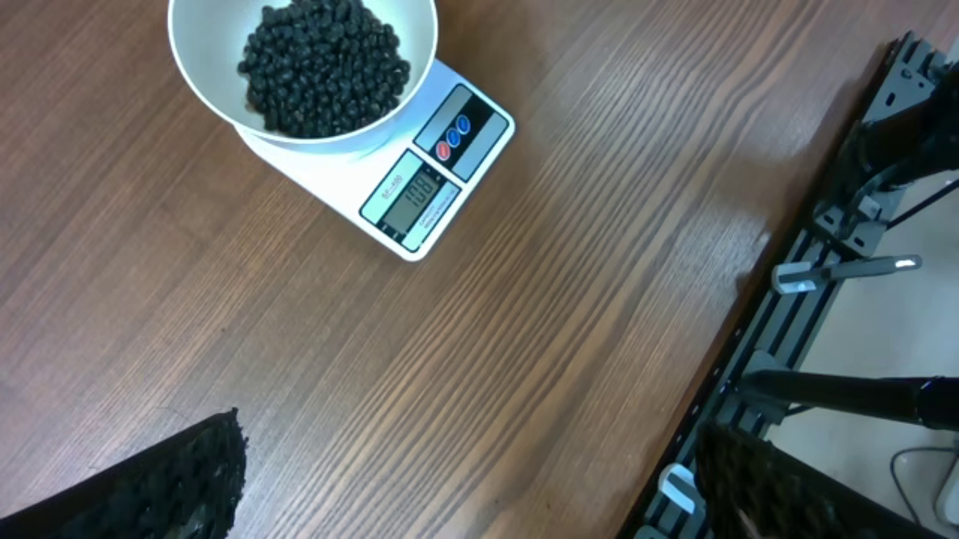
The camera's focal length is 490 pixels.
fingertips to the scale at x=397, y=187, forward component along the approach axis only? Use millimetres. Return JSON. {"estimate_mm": 302}
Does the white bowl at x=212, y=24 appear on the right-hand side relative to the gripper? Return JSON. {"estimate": false}
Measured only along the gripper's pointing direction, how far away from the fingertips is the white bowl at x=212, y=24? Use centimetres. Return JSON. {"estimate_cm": 29.9}
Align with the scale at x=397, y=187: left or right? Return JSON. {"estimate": "left"}
